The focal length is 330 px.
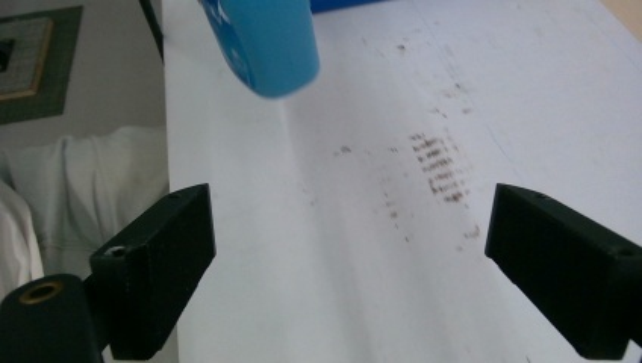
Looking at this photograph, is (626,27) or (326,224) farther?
(626,27)

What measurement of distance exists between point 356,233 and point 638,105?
11.83 inches

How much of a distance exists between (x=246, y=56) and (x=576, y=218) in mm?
126

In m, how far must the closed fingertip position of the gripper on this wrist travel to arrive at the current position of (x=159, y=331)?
0.066

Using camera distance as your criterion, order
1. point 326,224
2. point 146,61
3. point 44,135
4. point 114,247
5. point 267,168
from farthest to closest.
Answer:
point 146,61
point 44,135
point 267,168
point 326,224
point 114,247

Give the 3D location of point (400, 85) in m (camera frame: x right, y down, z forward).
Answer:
(0.081, -0.097, 0.335)

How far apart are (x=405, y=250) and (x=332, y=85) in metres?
0.181

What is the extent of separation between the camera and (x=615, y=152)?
0.292 meters

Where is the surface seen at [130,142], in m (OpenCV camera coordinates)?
(-0.273, -0.055, 0.472)

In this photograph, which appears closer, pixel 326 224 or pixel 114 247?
pixel 114 247

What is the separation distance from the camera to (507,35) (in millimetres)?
360

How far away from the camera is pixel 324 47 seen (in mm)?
364

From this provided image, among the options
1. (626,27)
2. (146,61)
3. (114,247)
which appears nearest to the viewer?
(114,247)

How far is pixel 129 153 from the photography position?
45.8cm

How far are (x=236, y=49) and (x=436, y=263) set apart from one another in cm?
20.9

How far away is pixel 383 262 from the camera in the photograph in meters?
0.257

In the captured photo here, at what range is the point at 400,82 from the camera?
0.336 metres

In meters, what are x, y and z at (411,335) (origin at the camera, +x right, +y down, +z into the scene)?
(0.065, 0.110, 0.234)

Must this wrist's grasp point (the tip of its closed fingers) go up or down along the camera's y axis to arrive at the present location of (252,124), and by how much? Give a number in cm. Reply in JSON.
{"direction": "up", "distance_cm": 6.2}

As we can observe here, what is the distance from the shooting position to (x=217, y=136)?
31.8 cm

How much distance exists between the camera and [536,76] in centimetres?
33.3

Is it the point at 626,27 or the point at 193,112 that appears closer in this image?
the point at 193,112

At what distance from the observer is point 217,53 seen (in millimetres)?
368

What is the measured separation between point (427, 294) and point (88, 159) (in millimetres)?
464

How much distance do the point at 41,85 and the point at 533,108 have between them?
60.02 inches

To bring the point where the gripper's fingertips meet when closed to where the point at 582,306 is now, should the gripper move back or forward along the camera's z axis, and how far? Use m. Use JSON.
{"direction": "back", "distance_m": 0.045}

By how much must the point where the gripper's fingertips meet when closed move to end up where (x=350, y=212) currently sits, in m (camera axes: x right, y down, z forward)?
(0.016, 0.020, 0.165)
